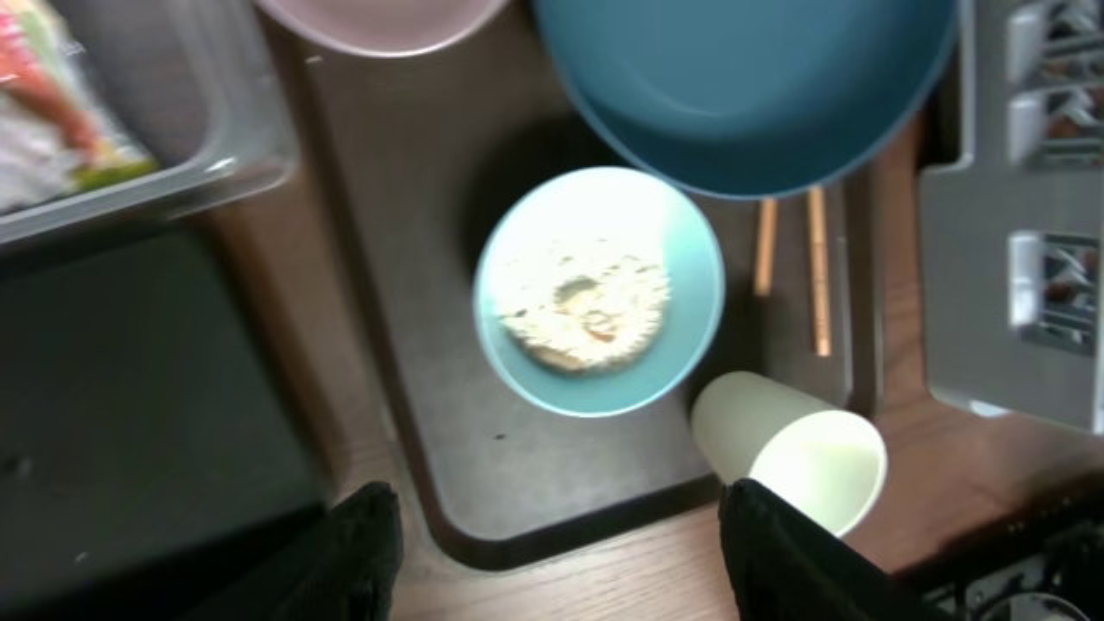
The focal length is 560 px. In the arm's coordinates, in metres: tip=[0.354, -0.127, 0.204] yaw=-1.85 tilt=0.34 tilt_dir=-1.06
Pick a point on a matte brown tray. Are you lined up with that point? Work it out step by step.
Matte brown tray: at (454, 123)
Spot straight below the gripper: (458, 290)
Offset right in the image ~ 0.001 m
Offset up in the image ~ 0.084 m
Image right, in the arm's axes = (cos(yaw), sin(yaw)) = (cos(-1.85), sin(-1.85)) = (-0.276, -0.961)
Image up, in the arm's axes = (-sin(yaw), cos(yaw)) = (0.961, -0.276)
Move = offset right * image right + offset up * image up = 0.001 * (-0.276, -0.961) + 0.084 * (0.961, -0.276) = (0.080, -0.024) m
New position = tip + move = (0.354, -0.127) + (0.080, -0.024) = (0.434, -0.151) m
Length of the move = sqrt(0.080**2 + (-0.024)**2) = 0.084 m
Lined up (within 0.02 m)? 0.084 >= 0.02, so no
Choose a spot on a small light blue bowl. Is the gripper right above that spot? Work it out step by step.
Small light blue bowl: at (599, 200)
Spot straight below the gripper: (458, 290)
Offset right in the image ~ 0.066 m
Offset up in the image ~ 0.048 m
Image right, in the arm's axes = (cos(yaw), sin(yaw)) = (cos(-1.85), sin(-1.85)) = (-0.276, -0.961)
Image up, in the arm's axes = (-sin(yaw), cos(yaw)) = (0.961, -0.276)
Move = offset right * image right + offset up * image up = 0.066 * (-0.276, -0.961) + 0.048 * (0.961, -0.276) = (0.028, -0.077) m
New position = tip + move = (0.354, -0.127) + (0.028, -0.077) = (0.382, -0.204) m
Length of the move = sqrt(0.028**2 + (-0.077)**2) = 0.082 m
Lined up (within 0.02 m)? 0.082 >= 0.02, so no
